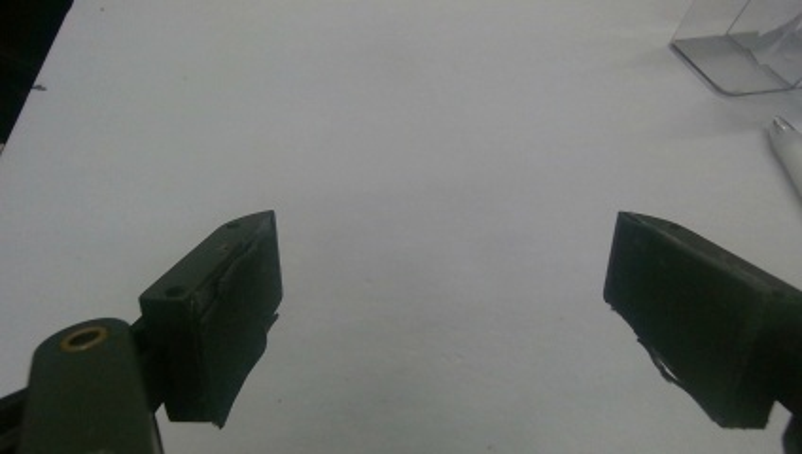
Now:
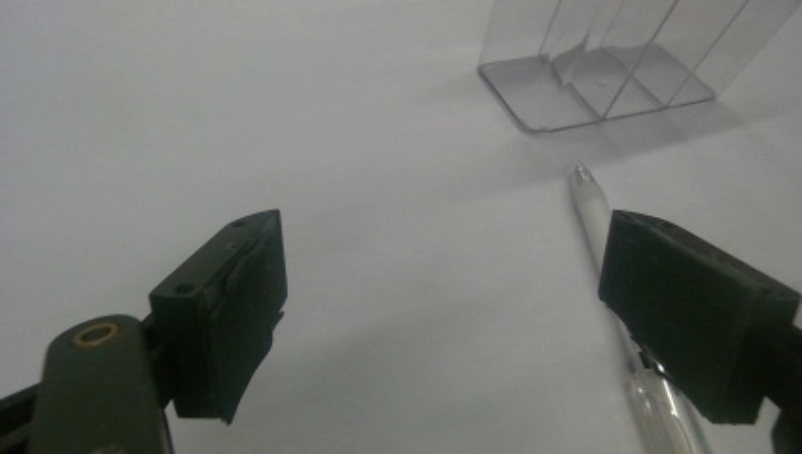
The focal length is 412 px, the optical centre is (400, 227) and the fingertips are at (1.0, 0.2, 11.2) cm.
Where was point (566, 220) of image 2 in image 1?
[766, 162]
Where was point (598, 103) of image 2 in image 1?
[789, 75]
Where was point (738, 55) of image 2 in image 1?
out of view
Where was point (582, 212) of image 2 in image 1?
[783, 155]
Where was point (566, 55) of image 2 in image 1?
[772, 33]
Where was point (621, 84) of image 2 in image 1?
out of view
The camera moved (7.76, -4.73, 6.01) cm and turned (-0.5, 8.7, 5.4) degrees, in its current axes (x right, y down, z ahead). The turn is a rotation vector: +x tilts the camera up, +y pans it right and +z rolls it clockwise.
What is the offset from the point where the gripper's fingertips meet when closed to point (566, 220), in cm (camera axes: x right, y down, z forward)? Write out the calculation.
Match in image 1: (766, 162)
Lens distortion: small
Corrected for the turn = (766, 162) rotated by (0.5, -8.7, -5.4) degrees = (661, 138)
Parallax in x = 661 - 566 = 95 px
Pixels from centre = 661 - 400 = 261 px
Depth = (focal length * move right - pixels from centre * move ahead) / parallax = (412 * 7.76 - 261 * 6.01) / 95 = (3197.12 - 1568.61) / 95 = 1628.51 / 95 = 17.1 cm
Right of the camera = (x - centre x) * depth / focal length = (566 - 400) * 17.1 / 412 = 6.9 cm
Down from the camera = (y - centre y) * depth / focal length = (220 - 227) * 17.1 / 412 = -0.3 cm
Offset = (right, down, depth) - fingertips = (6.9, -0.3, 17.1) - (1.0, 0.2, 11.2) = (5.9, -0.5, 5.9) cm
Between the fingers? no
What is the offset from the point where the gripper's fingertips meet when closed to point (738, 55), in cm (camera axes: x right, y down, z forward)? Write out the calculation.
Match in image 1: out of view, so can't triangulate
Depth by eye ≈ 19.8 cm
Right of the camera ≈ 16.4 cm
Down from the camera ≈ -8.3 cm
Offset = (right, down, depth) - fingertips = (16.4, -8.3, 19.8) - (1.0, 0.2, 11.2) = (15.4, -8.5, 8.6) cm
Between the fingers? no
